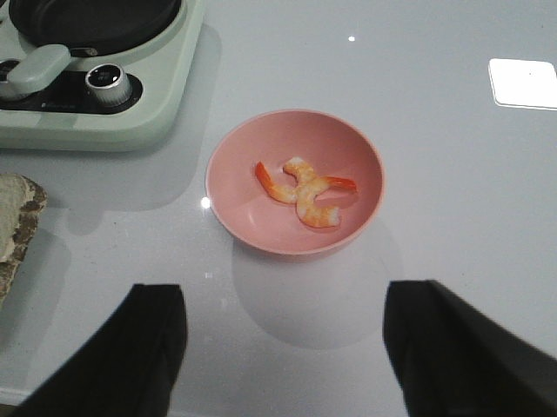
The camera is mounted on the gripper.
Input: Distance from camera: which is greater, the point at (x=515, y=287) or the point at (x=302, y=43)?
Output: The point at (x=302, y=43)
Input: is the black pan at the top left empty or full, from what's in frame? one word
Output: Empty
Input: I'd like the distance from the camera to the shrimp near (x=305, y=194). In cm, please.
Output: About 36.0cm
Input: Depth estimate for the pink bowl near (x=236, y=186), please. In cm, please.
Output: About 35.6cm
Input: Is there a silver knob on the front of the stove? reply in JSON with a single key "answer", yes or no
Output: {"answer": "yes"}
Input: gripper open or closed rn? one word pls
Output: Open
